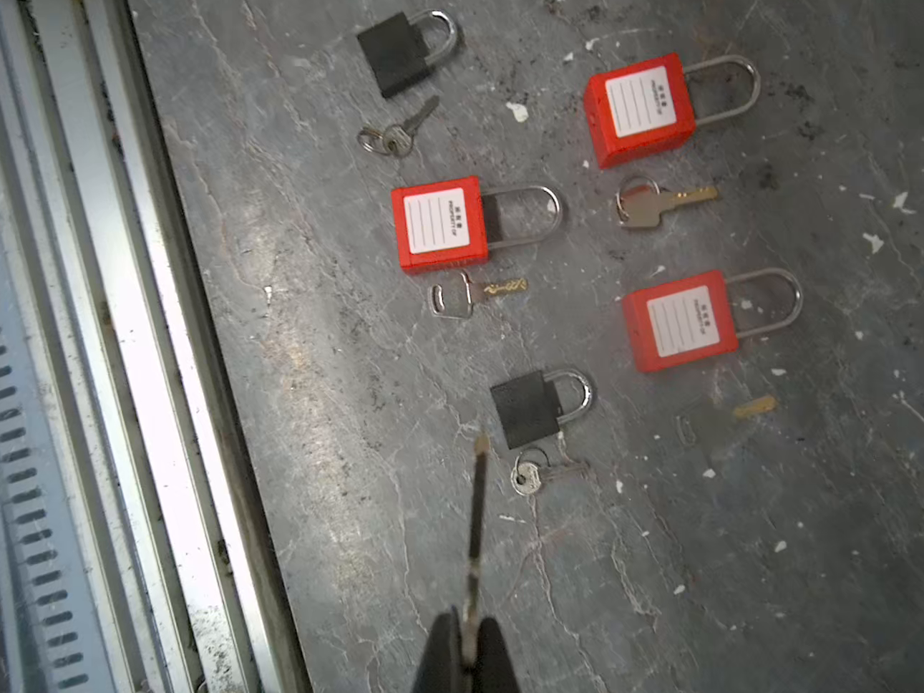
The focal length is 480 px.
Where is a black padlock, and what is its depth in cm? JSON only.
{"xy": [397, 54], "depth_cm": 25.3}
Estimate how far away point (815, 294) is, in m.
0.255
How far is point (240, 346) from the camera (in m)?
0.266
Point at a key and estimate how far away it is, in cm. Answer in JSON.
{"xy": [645, 200], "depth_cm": 25.5}
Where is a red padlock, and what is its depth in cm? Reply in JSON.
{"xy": [640, 114], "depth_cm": 24.0}
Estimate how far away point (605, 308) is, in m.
0.259
